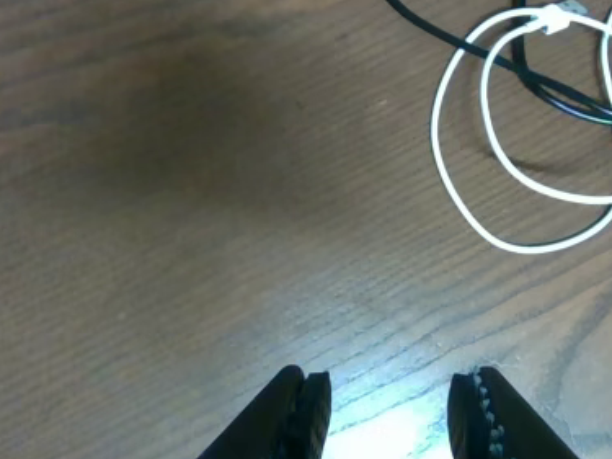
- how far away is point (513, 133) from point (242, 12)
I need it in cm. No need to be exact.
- ~14cm
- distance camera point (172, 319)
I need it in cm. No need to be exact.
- ~24cm
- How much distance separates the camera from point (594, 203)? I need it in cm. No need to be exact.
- ~24cm
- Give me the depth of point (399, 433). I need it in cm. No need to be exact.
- ~23cm
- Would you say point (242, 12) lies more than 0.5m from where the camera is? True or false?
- false
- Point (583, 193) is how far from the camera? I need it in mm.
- ~241mm
